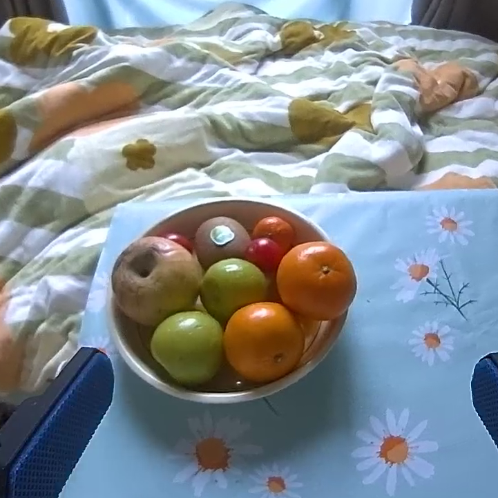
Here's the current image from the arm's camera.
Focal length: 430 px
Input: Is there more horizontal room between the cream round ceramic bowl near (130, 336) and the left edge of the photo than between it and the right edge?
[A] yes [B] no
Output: [B]
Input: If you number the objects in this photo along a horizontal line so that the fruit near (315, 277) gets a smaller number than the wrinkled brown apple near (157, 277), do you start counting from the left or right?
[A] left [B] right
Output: [B]
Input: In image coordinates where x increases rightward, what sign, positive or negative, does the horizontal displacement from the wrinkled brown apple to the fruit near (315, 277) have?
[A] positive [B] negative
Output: [A]
